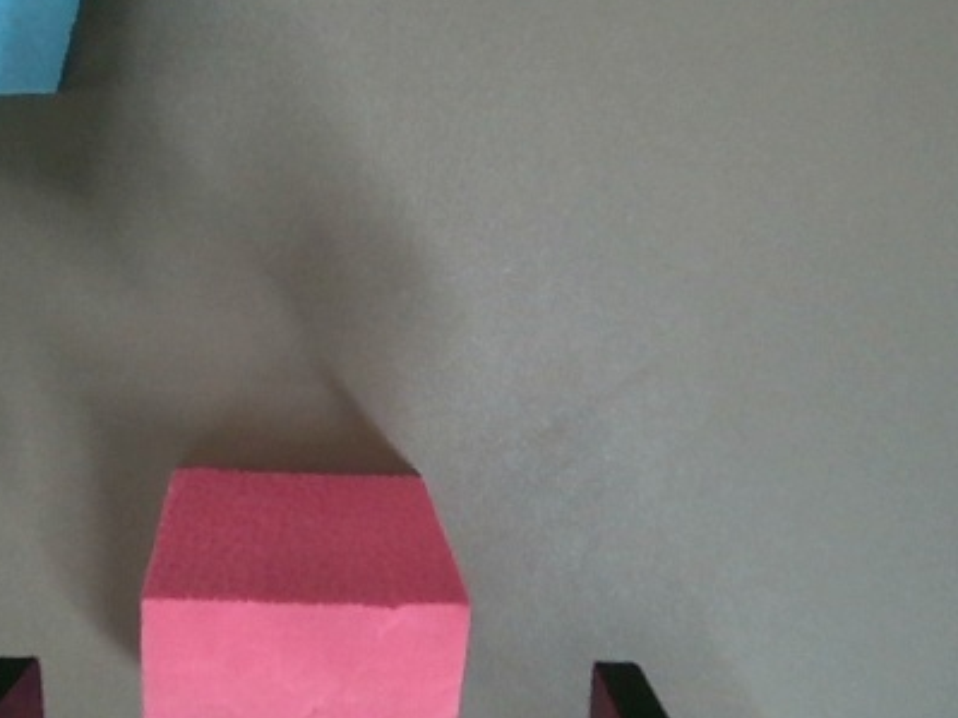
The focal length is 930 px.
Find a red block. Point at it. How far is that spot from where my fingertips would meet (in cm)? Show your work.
Where the fingertips would meet: pixel (316, 715), depth ≈ 16.4 cm
Red block: pixel (301, 699), depth ≈ 15.6 cm
Forward = object depth - fingertip depth = 15.6 - 16.4 = -0.8 cm
Right of the fingertips ≈ -0.2 cm
Down from the fingertips ≈ -0.6 cm
Distance = sqrt(forward^2 + right^2 + down^2) = sqrt((-0.8)^2 + (-0.2)^2 + (-0.6)^2) = 1.0 cm
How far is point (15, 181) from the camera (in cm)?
19.4
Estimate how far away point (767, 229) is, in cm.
21.3
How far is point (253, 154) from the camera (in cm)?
19.7
